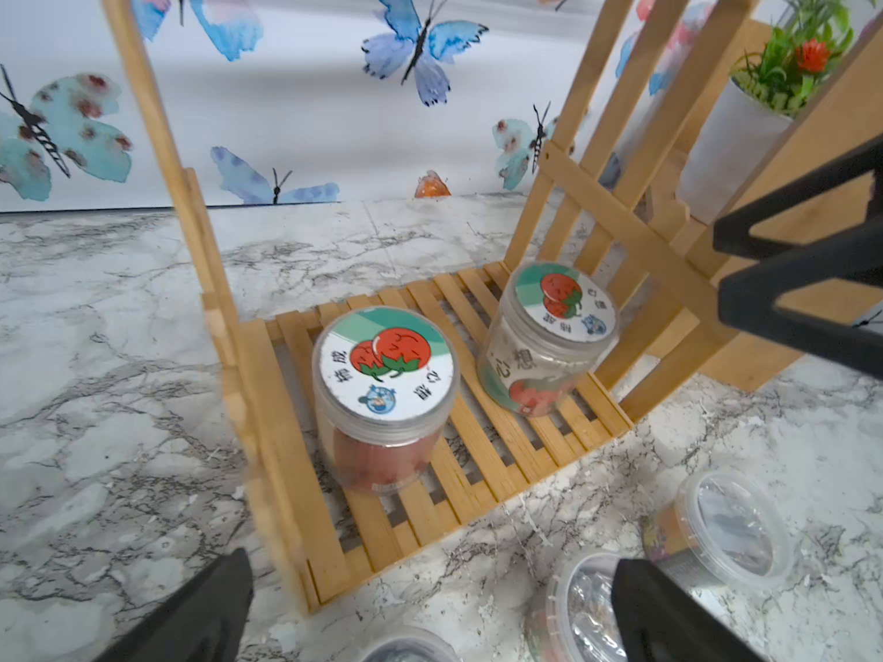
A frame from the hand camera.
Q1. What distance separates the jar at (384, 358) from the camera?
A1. It's roughly 21.9 centimetres from the lens.

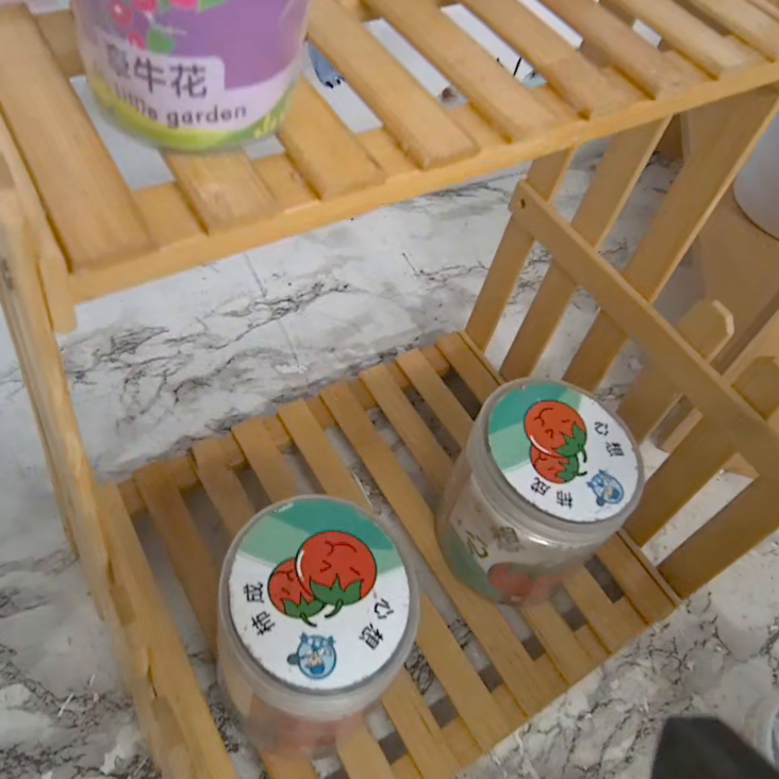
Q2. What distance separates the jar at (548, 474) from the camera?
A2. It's roughly 34.1 centimetres from the lens.

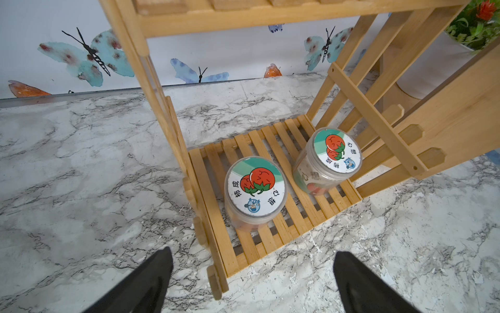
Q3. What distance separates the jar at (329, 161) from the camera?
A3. It's roughly 25.7 centimetres from the lens.

